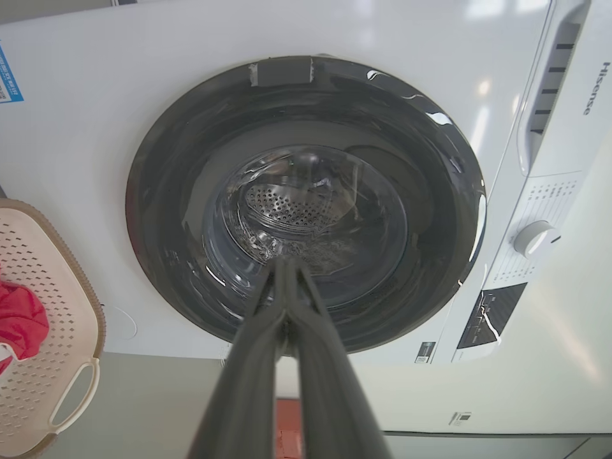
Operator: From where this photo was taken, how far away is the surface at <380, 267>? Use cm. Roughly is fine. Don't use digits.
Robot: Fifty-two centimetres
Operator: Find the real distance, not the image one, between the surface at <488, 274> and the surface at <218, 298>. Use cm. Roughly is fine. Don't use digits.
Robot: Forty-six centimetres
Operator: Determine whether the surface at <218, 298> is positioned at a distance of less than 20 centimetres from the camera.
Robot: No
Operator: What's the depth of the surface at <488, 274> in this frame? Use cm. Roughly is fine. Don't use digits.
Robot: Fifty-two centimetres
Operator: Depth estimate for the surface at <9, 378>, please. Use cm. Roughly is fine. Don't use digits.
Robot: Forty-two centimetres
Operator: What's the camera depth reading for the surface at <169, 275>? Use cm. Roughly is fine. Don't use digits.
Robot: Fifty centimetres
